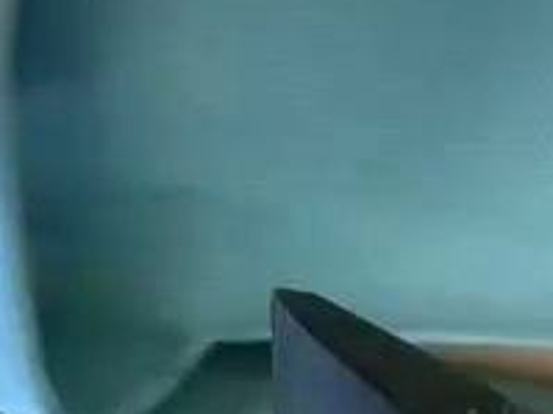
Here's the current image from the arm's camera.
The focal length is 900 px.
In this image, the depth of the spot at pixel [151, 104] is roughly 17cm.
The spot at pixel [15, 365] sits 14cm from the camera.
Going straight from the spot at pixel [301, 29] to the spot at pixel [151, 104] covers 3cm.
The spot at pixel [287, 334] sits 10cm from the camera.
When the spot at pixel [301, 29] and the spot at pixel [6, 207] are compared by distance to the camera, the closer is the spot at pixel [6, 207].
